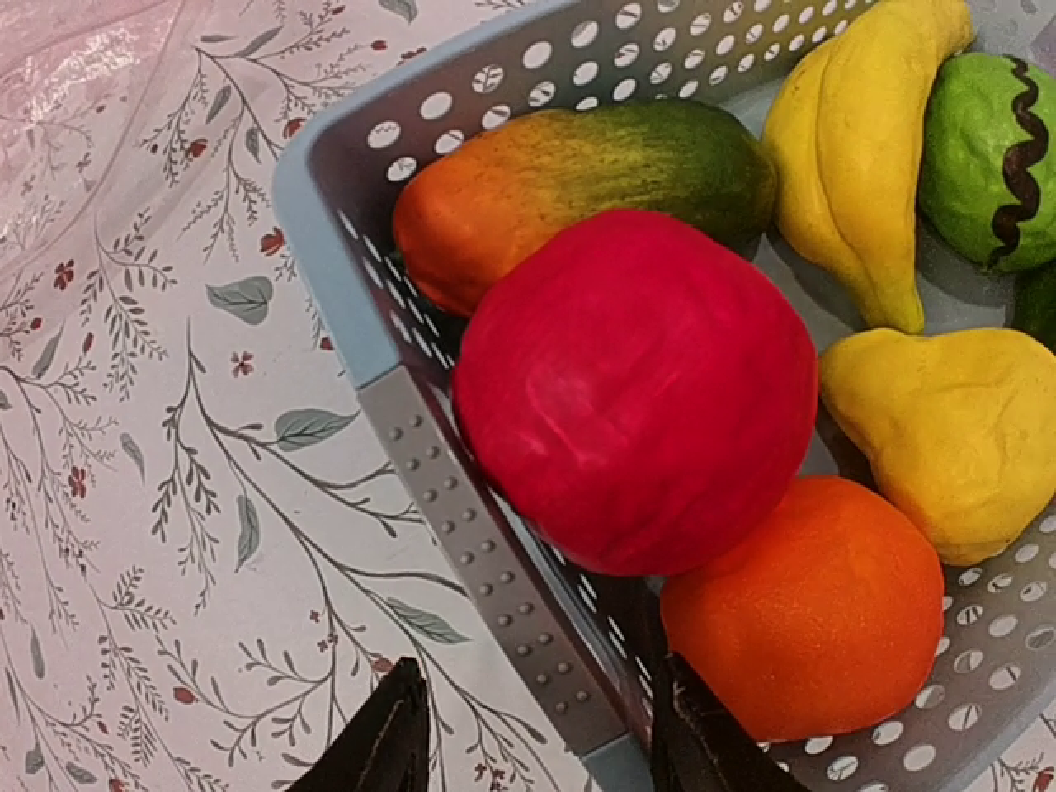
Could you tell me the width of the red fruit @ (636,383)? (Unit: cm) 6.1
